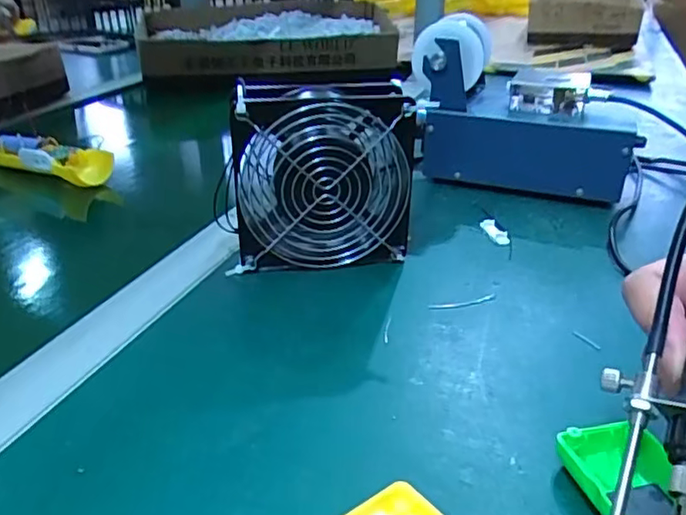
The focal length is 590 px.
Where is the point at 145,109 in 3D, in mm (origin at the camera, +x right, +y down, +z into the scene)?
(-322, -242, 963)

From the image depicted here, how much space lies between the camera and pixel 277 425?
0.291m

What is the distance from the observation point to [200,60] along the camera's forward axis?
2.893 feet

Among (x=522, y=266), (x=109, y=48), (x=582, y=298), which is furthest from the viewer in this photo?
(x=109, y=48)

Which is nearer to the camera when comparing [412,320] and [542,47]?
[412,320]

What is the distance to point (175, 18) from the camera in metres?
1.137

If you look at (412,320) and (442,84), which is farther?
(442,84)

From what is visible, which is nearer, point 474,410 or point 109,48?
point 474,410

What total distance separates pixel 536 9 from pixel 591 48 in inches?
4.82

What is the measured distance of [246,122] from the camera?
0.363m

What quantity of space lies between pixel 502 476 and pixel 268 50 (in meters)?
0.792

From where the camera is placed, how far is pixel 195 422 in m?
0.295

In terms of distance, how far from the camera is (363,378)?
12.72 inches

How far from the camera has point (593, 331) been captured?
0.359 metres

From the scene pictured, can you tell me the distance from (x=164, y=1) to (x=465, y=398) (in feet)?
3.535

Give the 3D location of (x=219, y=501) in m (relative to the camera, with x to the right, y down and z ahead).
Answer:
(-0.053, 0.104, 0.252)

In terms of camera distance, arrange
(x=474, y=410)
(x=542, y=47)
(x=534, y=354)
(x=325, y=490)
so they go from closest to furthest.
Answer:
(x=325, y=490) → (x=474, y=410) → (x=534, y=354) → (x=542, y=47)

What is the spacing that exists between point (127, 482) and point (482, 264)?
27.8 cm

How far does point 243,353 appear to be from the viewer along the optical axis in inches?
13.37

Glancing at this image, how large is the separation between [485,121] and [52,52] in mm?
598

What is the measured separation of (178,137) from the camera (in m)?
0.992

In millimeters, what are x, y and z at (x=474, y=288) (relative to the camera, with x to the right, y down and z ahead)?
(90, 21, 403)

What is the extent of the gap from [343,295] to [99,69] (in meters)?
0.989
